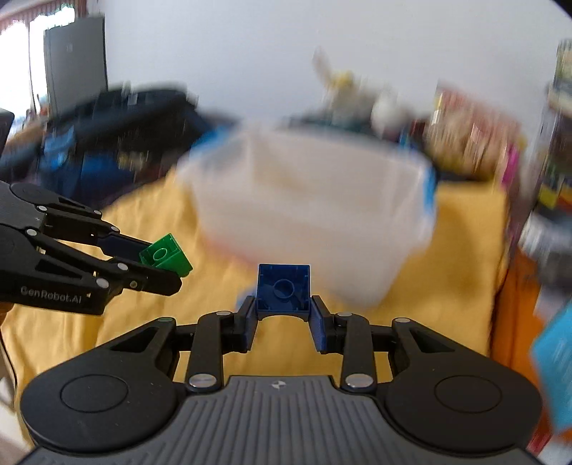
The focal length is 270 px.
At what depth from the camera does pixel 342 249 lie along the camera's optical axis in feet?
0.792

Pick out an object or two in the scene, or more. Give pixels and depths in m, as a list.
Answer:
- blue brick (284,288): 0.133 m

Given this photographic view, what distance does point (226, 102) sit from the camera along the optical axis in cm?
105.2

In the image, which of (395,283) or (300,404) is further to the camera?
(395,283)

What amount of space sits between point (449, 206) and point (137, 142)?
1176 millimetres

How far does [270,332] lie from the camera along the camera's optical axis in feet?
0.925

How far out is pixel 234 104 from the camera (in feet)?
3.377

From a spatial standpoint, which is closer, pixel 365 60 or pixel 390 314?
pixel 390 314

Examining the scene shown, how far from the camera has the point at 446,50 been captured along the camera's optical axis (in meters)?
0.462

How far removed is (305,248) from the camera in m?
0.264

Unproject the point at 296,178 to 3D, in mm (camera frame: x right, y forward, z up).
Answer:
(17, 411, 99)

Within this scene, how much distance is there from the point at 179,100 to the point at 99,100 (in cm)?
57.5

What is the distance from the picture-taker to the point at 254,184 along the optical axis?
16.99 inches

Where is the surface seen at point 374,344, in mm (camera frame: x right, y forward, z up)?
(31, 85, -36)

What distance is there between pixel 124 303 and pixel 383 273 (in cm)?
31.2

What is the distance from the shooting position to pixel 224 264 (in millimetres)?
351

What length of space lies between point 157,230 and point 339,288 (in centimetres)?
30.2

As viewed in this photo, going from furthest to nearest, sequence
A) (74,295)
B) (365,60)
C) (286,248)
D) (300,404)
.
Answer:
(365,60), (286,248), (74,295), (300,404)
